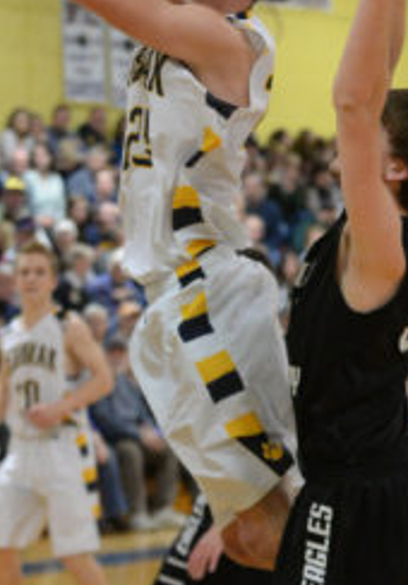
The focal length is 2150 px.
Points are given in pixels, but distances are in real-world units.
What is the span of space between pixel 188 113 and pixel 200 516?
213cm

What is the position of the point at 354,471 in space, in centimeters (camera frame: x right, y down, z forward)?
(32, 38, 453)

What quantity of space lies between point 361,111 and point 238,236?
2.37 ft

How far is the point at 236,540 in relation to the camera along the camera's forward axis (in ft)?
15.6

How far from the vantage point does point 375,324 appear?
14.5 ft

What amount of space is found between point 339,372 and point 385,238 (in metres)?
0.34

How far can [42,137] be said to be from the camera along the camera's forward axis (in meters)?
18.0

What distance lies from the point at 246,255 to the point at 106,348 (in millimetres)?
9027

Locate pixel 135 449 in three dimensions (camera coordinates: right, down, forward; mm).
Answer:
(-451, 1036, 14124)

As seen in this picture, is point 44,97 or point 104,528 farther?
point 44,97

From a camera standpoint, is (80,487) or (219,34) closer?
(219,34)

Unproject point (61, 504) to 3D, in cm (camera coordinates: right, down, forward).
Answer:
(-59, 87, 881)

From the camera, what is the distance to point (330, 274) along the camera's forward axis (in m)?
4.51

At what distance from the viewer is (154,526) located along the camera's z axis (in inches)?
558

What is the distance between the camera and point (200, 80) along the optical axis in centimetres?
474

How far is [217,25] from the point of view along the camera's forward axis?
4.64m

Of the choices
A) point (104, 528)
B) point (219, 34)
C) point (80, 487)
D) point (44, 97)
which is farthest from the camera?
point (44, 97)

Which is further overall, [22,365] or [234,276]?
[22,365]

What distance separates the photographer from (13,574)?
8.67m

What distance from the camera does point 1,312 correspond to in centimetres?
1391

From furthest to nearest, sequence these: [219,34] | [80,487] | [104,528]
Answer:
[104,528] → [80,487] → [219,34]

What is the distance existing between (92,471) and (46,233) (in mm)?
6671

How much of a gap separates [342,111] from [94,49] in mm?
16173
